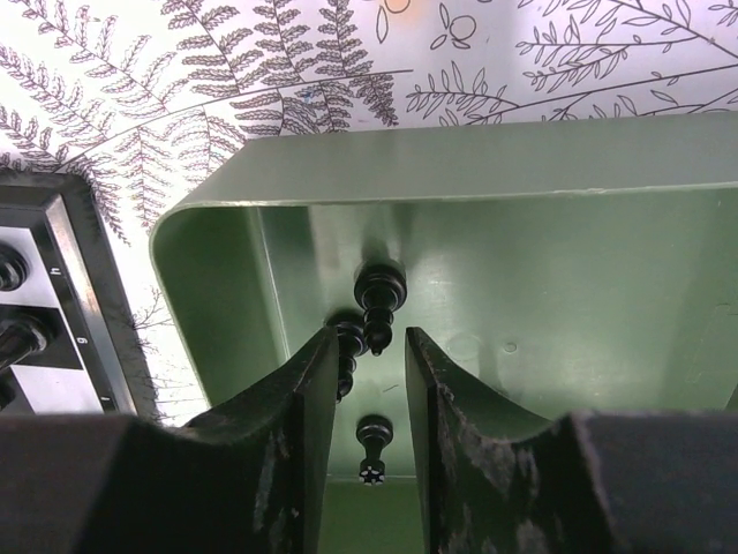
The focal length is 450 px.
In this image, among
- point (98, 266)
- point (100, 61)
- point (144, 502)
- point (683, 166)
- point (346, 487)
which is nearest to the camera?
point (144, 502)

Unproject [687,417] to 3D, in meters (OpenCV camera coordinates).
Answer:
(0.024, 0.010, 0.034)

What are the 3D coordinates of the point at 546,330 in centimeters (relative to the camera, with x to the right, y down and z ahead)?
(6.8, 1.9, 17.8)

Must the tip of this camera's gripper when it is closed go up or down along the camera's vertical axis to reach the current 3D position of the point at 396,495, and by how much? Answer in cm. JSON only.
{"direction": "down", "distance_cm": 8.8}

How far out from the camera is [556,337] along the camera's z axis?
0.590 feet

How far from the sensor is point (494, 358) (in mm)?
187

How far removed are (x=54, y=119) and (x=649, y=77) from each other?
18.5cm

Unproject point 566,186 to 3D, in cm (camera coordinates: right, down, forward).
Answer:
(3.8, -1.9, 8.8)

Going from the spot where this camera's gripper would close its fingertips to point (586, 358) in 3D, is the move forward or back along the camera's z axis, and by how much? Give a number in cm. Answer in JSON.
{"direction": "forward", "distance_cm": 3.5}

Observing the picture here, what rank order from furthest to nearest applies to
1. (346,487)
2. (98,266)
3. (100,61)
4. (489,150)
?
(346,487)
(98,266)
(100,61)
(489,150)

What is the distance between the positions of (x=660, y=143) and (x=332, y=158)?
8.0 cm

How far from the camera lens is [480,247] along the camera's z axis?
0.160m

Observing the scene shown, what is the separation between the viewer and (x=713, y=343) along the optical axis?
17.6 cm

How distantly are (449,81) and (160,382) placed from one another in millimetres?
178

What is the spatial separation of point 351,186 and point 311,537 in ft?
0.252

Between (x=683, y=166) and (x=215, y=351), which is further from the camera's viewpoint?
(x=215, y=351)

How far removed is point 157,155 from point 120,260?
49mm

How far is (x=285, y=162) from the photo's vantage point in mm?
116

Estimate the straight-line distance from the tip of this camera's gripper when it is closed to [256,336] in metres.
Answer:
0.044

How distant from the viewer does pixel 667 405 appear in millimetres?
196

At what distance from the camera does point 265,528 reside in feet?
0.214

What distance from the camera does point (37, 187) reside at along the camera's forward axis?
143mm

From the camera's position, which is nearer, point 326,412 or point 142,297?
point 326,412

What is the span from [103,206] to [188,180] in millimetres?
36

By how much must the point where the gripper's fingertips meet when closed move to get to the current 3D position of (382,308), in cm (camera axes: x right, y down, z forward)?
(0.5, -1.0, 0.7)

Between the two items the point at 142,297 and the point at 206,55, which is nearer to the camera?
the point at 206,55

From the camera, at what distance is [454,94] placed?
0.441ft
